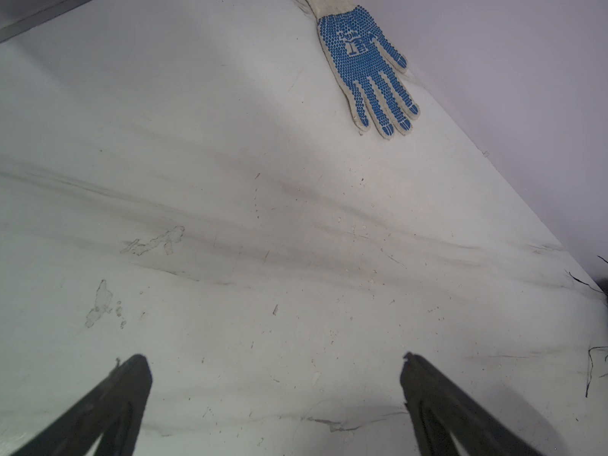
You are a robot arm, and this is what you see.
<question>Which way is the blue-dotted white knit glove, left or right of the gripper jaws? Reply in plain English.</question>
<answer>The blue-dotted white knit glove? right.</answer>
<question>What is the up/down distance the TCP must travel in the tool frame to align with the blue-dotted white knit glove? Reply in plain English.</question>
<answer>The blue-dotted white knit glove is 5.3 inches up.</answer>
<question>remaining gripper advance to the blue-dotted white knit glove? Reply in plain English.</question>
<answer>Something like 13.8 inches.</answer>
